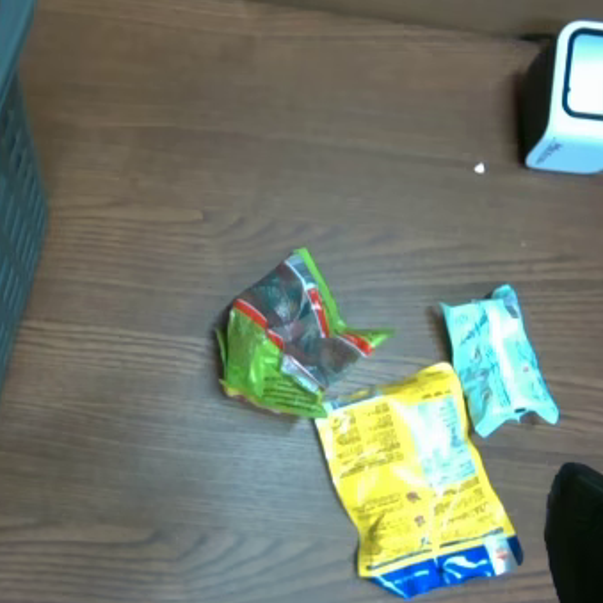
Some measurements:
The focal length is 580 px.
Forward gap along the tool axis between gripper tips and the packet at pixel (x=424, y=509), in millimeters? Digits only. 277
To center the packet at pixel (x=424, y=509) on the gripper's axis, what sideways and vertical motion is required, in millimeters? 155 to the right, 300 down
